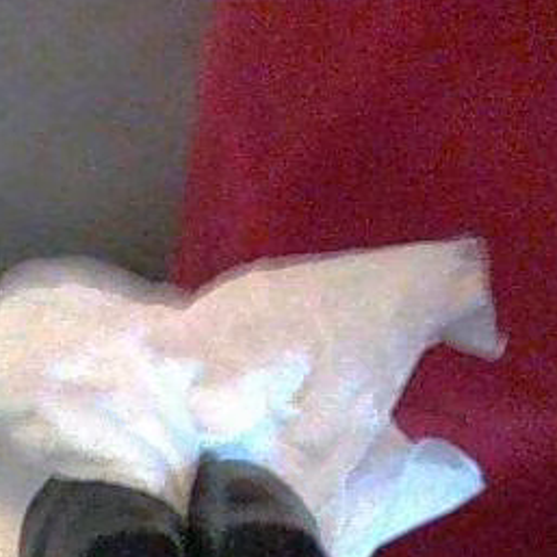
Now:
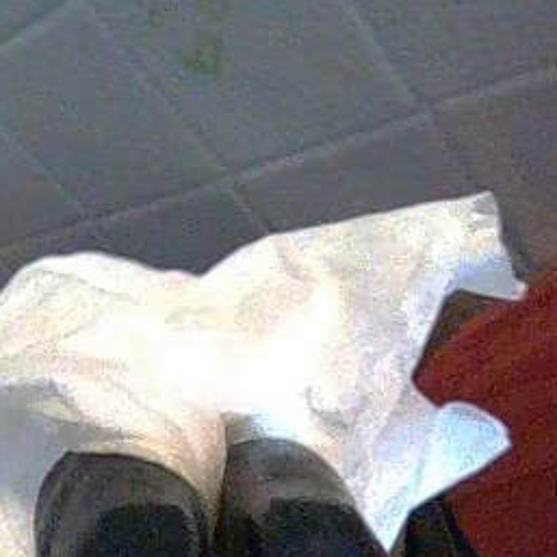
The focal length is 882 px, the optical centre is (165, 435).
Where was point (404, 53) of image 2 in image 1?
[30, 31]
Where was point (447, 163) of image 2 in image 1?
[122, 104]
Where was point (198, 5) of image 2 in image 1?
out of view
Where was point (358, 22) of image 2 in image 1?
out of view
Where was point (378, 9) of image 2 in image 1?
out of view
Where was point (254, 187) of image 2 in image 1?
out of view
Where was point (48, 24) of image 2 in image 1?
out of view
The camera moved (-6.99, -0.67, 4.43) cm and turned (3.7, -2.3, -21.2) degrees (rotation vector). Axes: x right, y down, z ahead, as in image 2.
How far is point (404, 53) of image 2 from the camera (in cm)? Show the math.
Same point in image 1: (30, 31)
Lens distortion: small
Corrected for the turn = (30, 31) rotated by (-3.7, 2.3, 21.2) degrees = (209, 83)
Parallax in x = 209 - 404 = -195 px
Pixels from centre = 209 - 165 = 44 px
Depth = (focal length * move right - pixels from centre * move ahead) / parallax = (882 * (-6.99) - 44 * 4.43) / (-195) = (-6165.18 - 194.92) / (-195) = -6360.1 / (-195) = 32.6 cm
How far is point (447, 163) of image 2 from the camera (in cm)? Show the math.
Same point in image 1: (122, 104)
Lens distortion: small
Corrected for the turn = (122, 104) rotated by (-3.7, 2.3, 21.2) degrees = (267, 179)
Parallax in x = 267 - 447 = -180 px
Pixels from centre = 267 - 165 = 102 px
Depth = (focal length * move right - pixels from centre * move ahead) / parallax = (882 * (-6.99) - 102 * 4.43) / (-180) = (-6165.18 - 451.86) / (-180) = -6617.04 / (-180) = 36.8 cm
